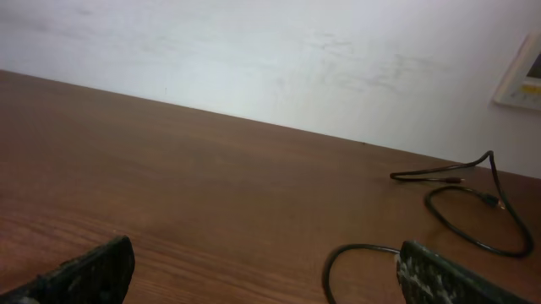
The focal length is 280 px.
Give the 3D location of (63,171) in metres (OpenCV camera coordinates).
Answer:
(-0.291, 0.028, 0.388)

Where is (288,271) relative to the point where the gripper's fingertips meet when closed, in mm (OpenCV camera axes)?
(22, 94, 200)

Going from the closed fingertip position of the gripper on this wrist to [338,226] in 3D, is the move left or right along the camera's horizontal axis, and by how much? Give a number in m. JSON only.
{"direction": "right", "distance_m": 0.095}

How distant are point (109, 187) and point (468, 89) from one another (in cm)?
64.9

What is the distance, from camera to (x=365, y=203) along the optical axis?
16.53 inches

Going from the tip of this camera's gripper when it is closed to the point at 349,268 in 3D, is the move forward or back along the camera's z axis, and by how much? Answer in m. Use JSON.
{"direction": "forward", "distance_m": 0.215}

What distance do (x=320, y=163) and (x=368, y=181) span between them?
0.294 feet

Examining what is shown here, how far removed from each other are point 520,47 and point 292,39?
40.5 centimetres

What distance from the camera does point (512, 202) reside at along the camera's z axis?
0.48m

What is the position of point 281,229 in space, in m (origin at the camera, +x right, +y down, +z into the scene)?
(0.017, 0.099, 0.348)

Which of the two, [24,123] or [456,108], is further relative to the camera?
[456,108]

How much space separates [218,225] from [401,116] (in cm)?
44.8

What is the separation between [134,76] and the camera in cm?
64.6

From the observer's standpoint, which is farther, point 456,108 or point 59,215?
point 456,108

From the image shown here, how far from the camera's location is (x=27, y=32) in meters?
0.65

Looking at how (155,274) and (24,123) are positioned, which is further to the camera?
(24,123)

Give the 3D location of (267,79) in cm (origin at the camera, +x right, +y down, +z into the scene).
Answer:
(-0.1, -15.5, 59.3)

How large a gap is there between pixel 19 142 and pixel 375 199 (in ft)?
1.88

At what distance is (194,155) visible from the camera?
0.47 meters

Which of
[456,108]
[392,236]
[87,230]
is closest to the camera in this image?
[87,230]

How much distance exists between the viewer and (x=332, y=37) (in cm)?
53.3

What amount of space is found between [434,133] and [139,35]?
67.5 centimetres

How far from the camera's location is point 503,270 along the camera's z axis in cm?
34.0

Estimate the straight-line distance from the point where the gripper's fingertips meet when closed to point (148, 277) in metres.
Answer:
0.23

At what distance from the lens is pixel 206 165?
44.9 cm

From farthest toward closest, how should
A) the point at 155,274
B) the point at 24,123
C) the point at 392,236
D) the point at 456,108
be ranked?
the point at 456,108 → the point at 24,123 → the point at 392,236 → the point at 155,274

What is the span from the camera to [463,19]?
1.572ft
